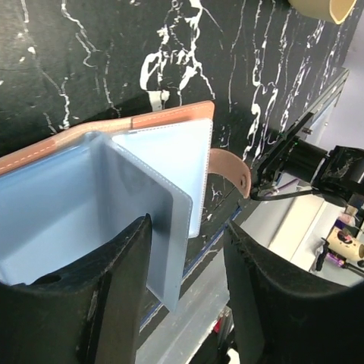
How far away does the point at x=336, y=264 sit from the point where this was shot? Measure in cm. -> 258
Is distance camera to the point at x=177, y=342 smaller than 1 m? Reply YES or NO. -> YES
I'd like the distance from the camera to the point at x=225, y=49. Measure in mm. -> 218
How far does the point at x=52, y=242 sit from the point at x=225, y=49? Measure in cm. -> 17
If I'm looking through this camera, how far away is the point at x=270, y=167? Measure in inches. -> 18
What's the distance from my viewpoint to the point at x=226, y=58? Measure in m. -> 0.23
